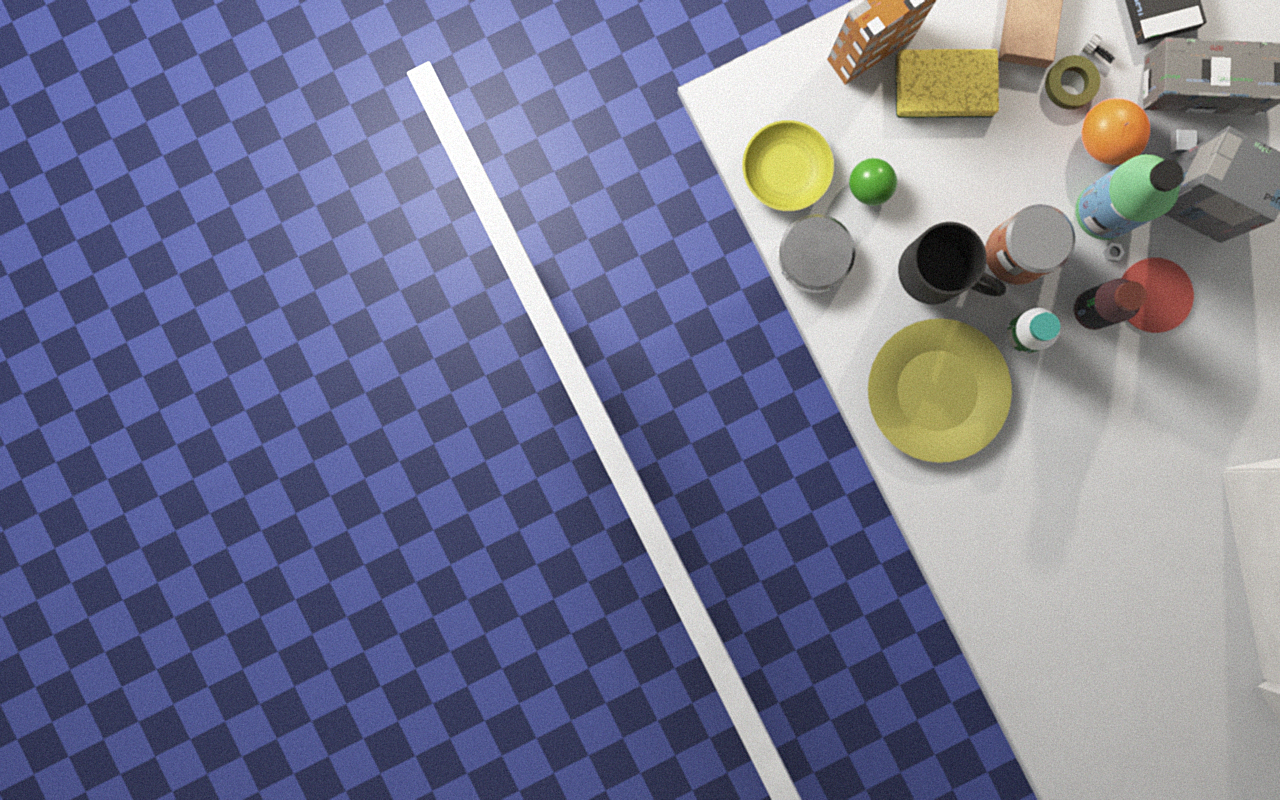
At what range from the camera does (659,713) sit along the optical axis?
7.789 feet

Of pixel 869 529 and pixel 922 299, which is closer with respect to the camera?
pixel 922 299

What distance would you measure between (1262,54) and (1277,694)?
2.279 ft

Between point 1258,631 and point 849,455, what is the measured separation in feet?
2.564

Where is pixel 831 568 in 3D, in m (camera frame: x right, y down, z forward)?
(0.294, 0.259, 2.385)

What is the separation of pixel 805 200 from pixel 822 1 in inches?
31.35

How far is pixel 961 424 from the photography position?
1743 mm

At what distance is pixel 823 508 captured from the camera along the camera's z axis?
94.06 inches

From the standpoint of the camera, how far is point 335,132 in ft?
7.931

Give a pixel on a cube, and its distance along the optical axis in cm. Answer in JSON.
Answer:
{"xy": [1182, 141], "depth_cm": 174.0}

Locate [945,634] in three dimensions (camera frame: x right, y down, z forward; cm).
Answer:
(46.8, 35.9, 238.0)

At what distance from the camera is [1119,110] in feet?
5.577

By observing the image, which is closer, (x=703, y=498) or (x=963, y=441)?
(x=963, y=441)

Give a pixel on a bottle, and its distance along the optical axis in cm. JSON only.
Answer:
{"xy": [1109, 303], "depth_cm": 164.2}

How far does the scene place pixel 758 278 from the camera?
240.6 cm

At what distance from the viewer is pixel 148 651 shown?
7.805 ft

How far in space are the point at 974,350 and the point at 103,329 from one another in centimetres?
137.6

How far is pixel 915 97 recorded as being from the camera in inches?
68.49

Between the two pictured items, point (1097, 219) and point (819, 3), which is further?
point (819, 3)
